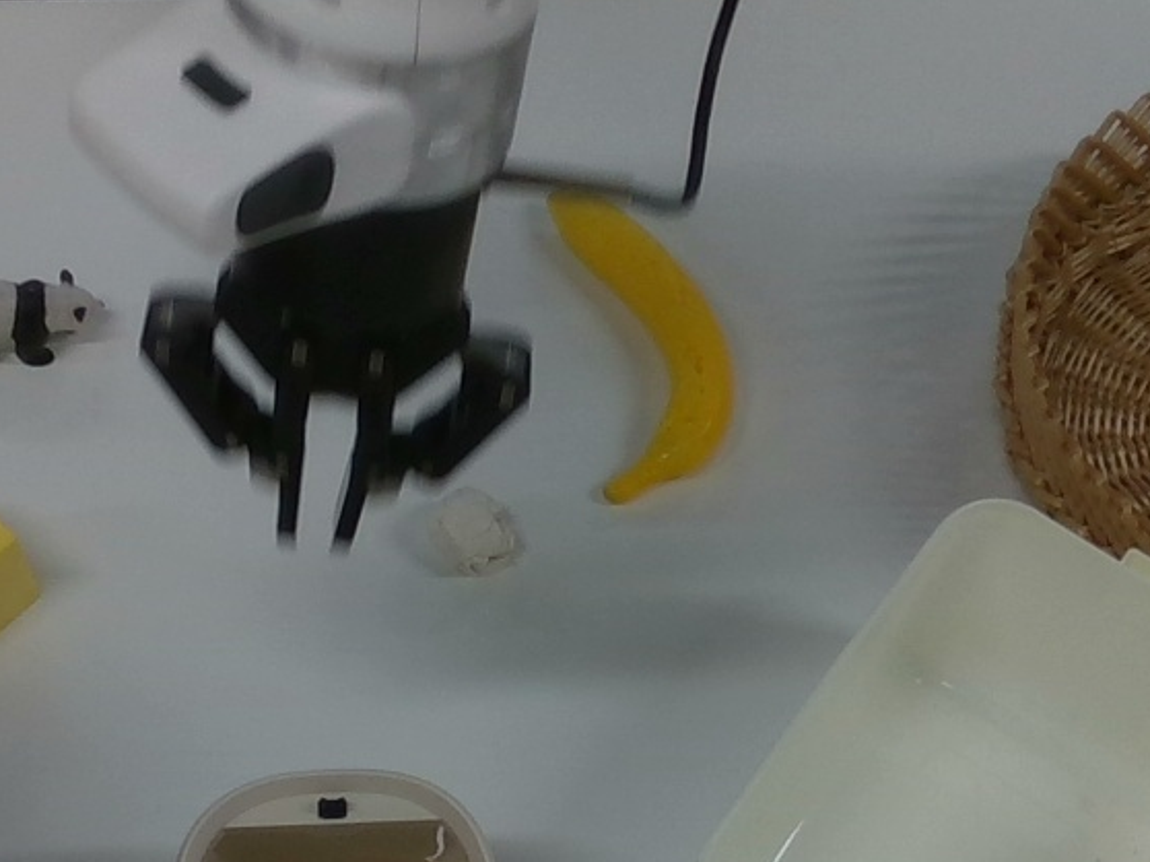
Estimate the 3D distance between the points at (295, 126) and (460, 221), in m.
0.081
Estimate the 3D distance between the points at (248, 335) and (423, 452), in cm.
7.5
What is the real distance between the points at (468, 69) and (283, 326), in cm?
12.8
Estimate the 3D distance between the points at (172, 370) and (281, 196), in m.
0.130
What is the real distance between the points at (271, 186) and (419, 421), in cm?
17.1
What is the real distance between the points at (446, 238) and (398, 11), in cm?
8.7
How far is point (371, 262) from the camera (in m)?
0.541
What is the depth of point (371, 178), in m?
0.503
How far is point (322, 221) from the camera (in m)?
0.531
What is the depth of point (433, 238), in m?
0.543
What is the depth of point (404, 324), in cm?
56.3
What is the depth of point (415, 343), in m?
0.595
